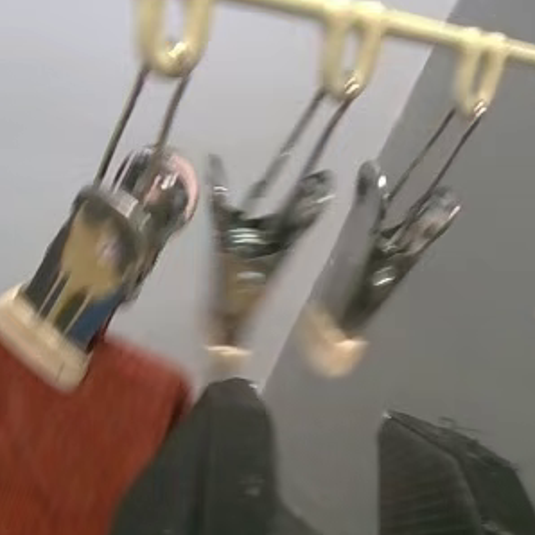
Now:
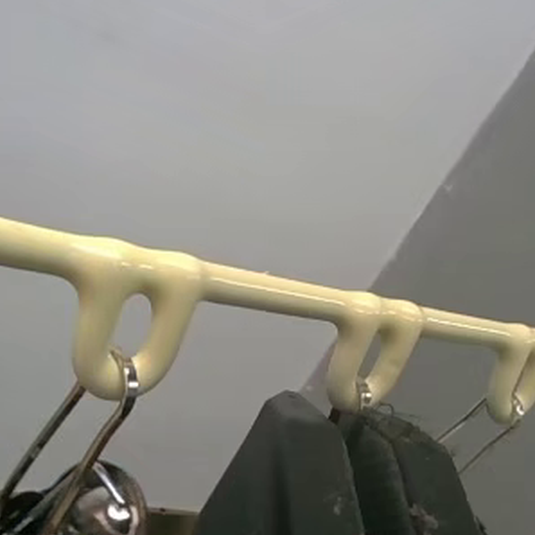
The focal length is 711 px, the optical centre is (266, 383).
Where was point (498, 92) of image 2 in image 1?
out of view
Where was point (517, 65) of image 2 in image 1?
out of view
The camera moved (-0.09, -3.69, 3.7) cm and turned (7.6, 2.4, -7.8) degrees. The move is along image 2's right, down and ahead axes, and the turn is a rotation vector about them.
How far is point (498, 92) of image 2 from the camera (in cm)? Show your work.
In image 1: out of view, so can't triangulate
Depth ≈ 98.5 cm
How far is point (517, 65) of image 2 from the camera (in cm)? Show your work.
In image 1: out of view, so can't triangulate
Depth ≈ 97.0 cm
